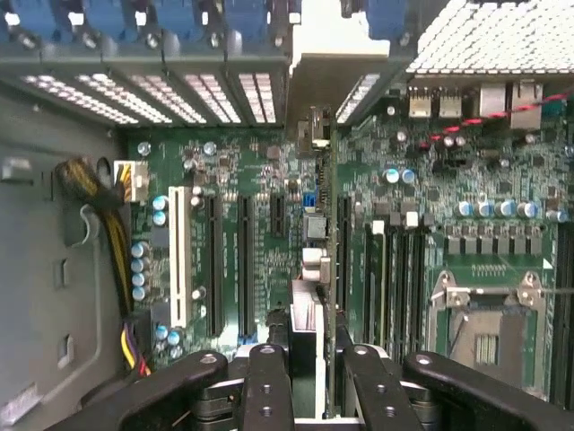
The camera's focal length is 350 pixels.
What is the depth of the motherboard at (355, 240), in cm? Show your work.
Physical size: about 27.4 cm
Endpoints: (131, 228), (555, 252)
Size in the image = sqrt((555 - 131)^2 + (252 - 228)^2) = 425 px
Depth = focal length * physical size / size in the image = 350 * 27.4 / 425 = 22.6 cm
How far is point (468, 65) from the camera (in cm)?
17.3
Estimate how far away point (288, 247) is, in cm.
22.7
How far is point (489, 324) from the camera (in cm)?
22.7
